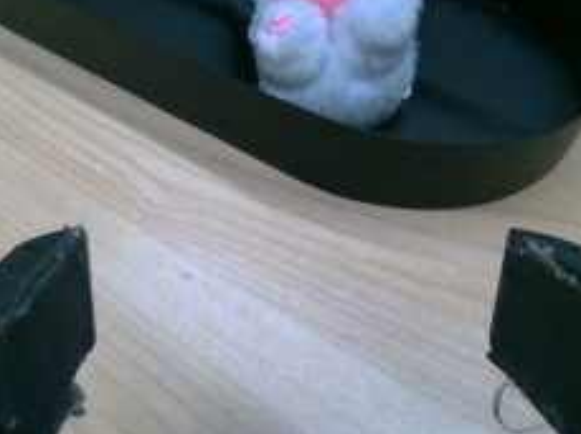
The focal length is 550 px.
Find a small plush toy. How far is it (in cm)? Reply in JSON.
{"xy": [333, 6], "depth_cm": 16.3}
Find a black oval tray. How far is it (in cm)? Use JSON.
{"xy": [115, 1], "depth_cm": 24.7}
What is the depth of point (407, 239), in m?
0.175
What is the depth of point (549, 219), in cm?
18.2
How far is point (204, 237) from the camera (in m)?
0.172
